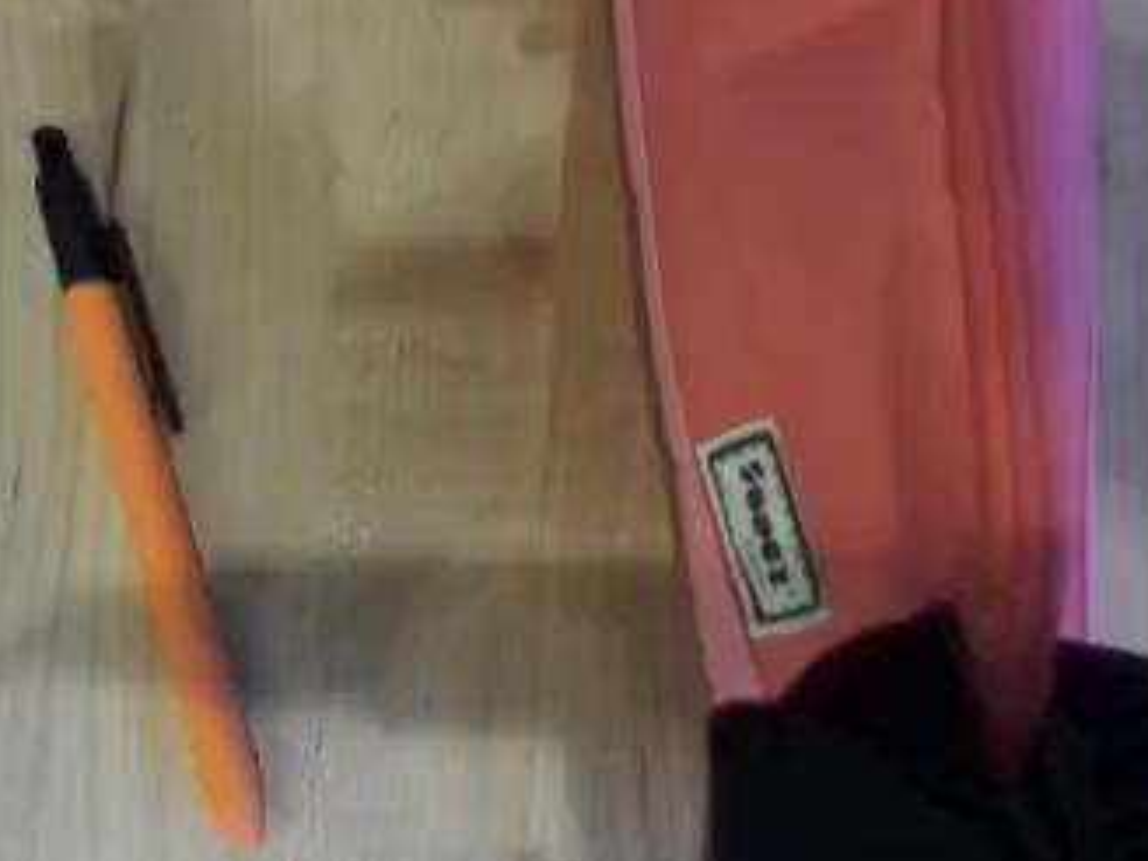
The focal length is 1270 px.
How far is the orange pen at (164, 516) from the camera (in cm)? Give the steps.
True size ≈ 14.6 cm
Edges: (53, 128), (258, 841)
Size in the image = √((258 − 53)² + (841 − 128)²) = 742 px
Distance = focal length × true size / size in the image = 1270 × 14.6 / 742 = 25.0 cm
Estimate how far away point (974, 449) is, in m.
0.18
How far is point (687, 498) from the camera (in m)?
0.24
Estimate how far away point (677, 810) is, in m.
0.26
